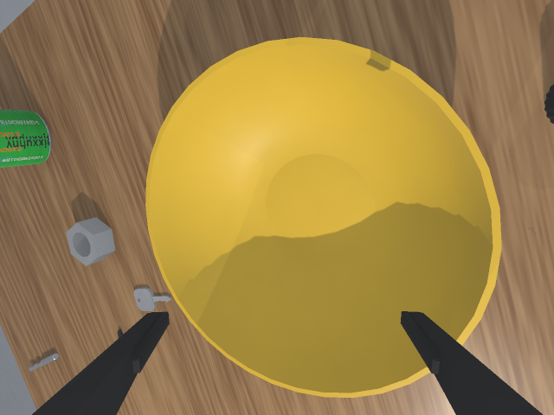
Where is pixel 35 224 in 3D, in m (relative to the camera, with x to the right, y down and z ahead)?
(-0.274, 0.019, 0.368)

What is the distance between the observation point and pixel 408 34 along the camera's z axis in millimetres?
180

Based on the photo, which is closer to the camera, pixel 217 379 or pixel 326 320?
pixel 326 320

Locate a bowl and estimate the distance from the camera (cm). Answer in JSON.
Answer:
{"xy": [321, 214], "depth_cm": 22.1}

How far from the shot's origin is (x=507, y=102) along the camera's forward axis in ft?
0.556

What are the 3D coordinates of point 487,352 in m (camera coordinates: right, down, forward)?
(0.132, 0.091, 0.202)

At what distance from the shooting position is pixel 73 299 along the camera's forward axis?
1.221ft

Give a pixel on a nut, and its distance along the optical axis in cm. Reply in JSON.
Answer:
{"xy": [96, 238], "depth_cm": 30.2}

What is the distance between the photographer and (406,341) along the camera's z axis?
17.6cm

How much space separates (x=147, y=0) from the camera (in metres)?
0.242

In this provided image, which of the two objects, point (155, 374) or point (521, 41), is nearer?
point (521, 41)

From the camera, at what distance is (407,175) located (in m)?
0.184

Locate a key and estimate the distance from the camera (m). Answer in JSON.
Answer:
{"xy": [148, 299], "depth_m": 0.315}

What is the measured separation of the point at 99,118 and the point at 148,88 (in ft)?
0.210

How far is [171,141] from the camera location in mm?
195

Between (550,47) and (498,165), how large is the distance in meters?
0.060

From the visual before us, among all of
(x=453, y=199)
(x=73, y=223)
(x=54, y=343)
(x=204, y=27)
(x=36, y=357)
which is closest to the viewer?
(x=453, y=199)

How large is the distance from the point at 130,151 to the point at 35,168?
141 mm

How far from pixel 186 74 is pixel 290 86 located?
0.337ft

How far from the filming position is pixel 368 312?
0.205 m
